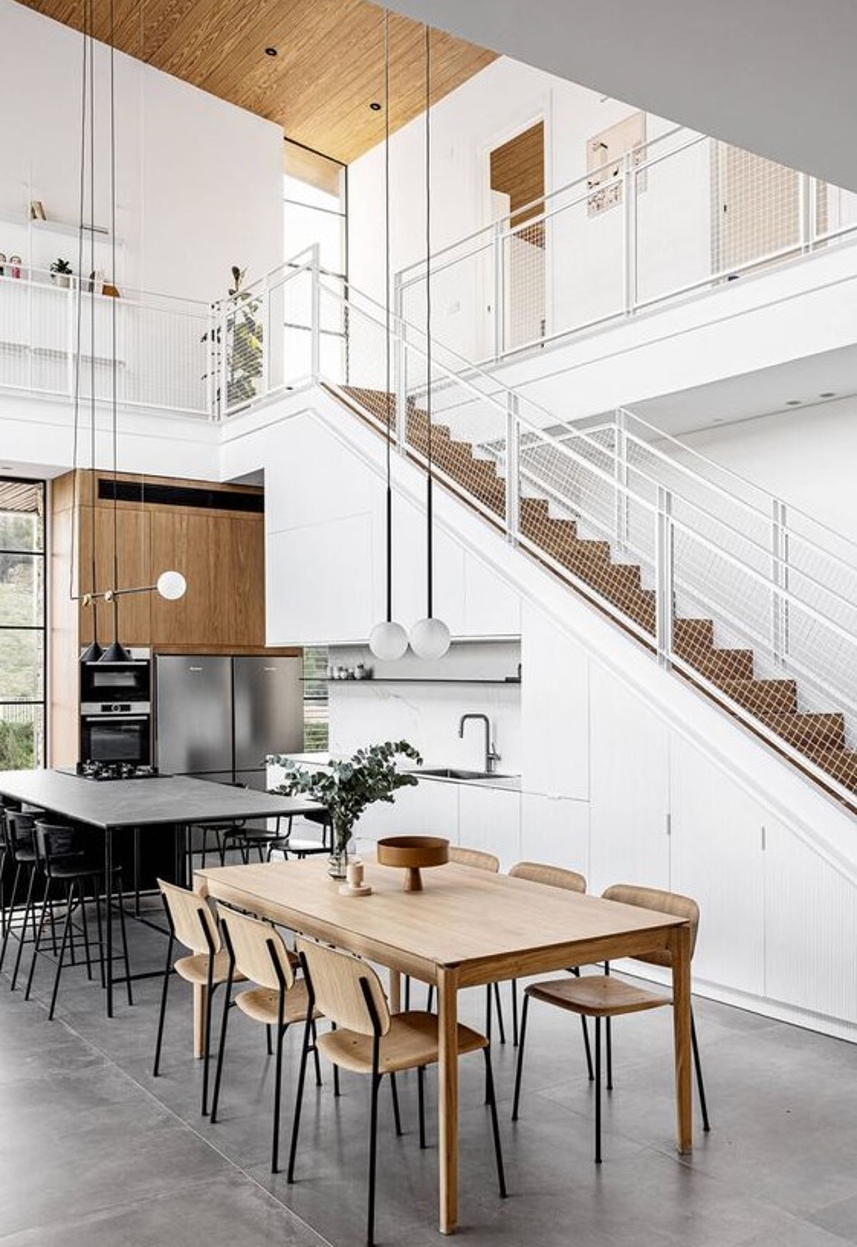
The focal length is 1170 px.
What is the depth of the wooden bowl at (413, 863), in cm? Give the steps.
Opposite edges: (376, 858), (449, 858)
Physical span ≈ 27.3 cm
Span in the image = 449 - 376 = 73 px
Distance = focal length · physical span / span in the image = 1170 · 27.3 / 73 = 437.5 cm
